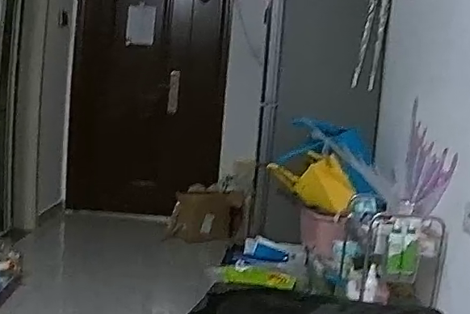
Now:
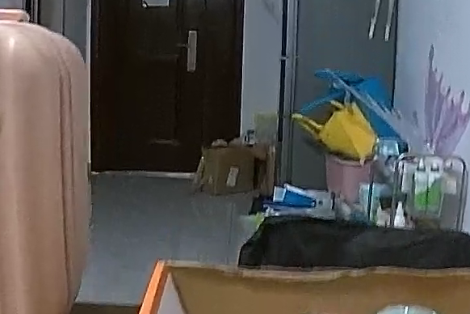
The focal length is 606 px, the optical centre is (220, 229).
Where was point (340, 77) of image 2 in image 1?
[319, 127]
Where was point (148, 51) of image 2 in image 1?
[130, 90]
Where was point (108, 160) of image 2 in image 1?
[84, 199]
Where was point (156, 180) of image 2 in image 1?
[130, 223]
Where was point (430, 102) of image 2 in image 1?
[411, 157]
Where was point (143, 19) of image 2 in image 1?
[125, 57]
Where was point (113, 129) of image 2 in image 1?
[90, 169]
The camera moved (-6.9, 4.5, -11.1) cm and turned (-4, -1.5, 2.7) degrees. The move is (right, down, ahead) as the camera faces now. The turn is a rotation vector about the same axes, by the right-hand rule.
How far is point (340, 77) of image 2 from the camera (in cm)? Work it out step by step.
Same point in image 1: (319, 127)
Lens distortion: too large to triangulate
Depth ≈ 257.2 cm
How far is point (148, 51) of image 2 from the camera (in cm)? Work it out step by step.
Same point in image 1: (130, 90)
Lens distortion: too large to triangulate
Depth ≈ 449.2 cm
